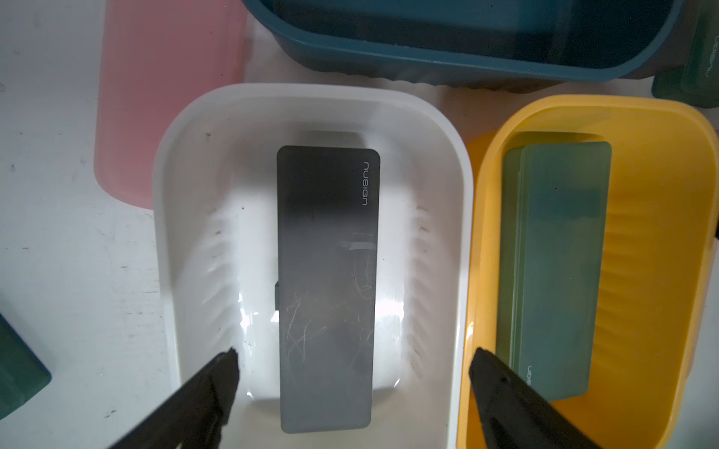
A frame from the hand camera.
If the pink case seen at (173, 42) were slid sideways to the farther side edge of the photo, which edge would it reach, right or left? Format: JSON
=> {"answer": "right"}
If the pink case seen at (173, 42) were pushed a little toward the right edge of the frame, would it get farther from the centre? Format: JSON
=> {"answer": "no"}
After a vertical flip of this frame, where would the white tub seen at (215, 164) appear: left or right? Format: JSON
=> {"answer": "left"}
